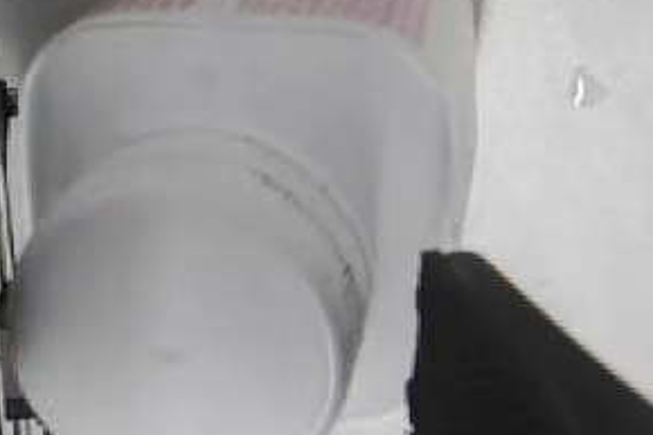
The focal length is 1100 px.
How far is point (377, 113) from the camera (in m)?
0.121
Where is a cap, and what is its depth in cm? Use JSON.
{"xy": [183, 350], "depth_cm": 10.9}
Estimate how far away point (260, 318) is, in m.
0.106
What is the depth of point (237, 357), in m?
0.108
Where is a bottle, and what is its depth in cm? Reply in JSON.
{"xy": [248, 127], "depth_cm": 11.8}
